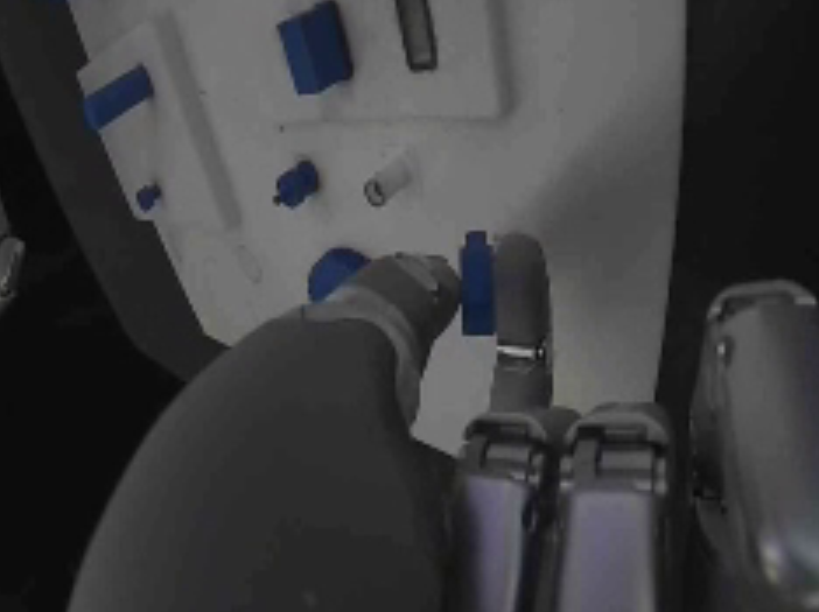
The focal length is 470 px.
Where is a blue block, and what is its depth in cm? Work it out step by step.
Position in the image: (316, 47)
Endpoints: (306, 14), (328, 87)
Span in pixels = √((328 - 306)² + (87 - 14)²) = 76 px
True span ≈ 2.1 cm
Depth = focal length × true span / span in pixels = 470 × 2.1 / 76 = 13.0 cm
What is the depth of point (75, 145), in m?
0.407
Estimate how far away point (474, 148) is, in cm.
15.4
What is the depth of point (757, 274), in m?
0.125
